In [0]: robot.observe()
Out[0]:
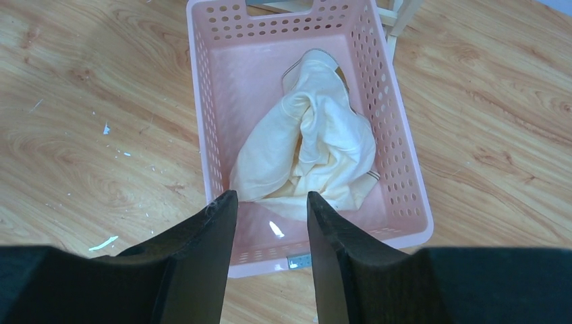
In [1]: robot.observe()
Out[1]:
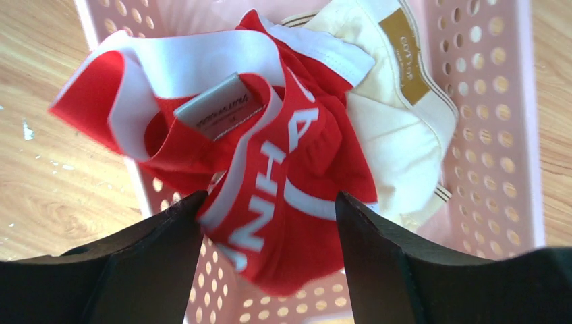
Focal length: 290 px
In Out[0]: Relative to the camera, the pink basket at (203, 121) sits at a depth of 0.286 meters.
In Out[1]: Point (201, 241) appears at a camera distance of 0.133 meters.
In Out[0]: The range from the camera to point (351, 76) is 0.394 meters.
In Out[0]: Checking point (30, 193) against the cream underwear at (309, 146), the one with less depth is the cream underwear at (309, 146).
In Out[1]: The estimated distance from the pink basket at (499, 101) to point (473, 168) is 0.052 meters.
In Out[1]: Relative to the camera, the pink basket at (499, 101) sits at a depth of 0.157 meters.
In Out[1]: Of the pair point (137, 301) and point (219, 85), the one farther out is point (219, 85).
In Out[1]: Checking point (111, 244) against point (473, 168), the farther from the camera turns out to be point (473, 168).
